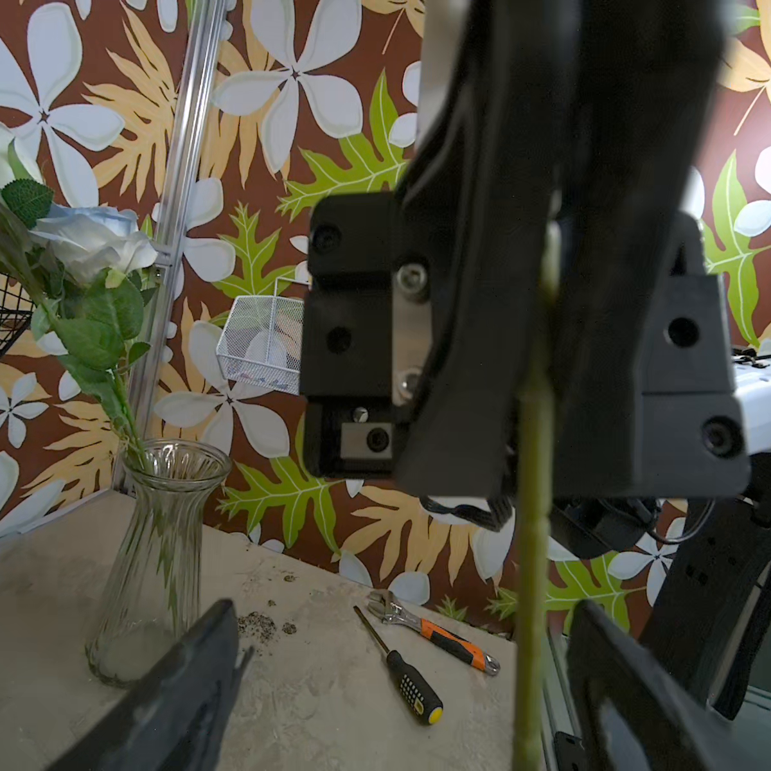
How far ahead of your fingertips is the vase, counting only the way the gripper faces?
22.0 cm

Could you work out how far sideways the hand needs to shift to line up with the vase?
24.7 cm left

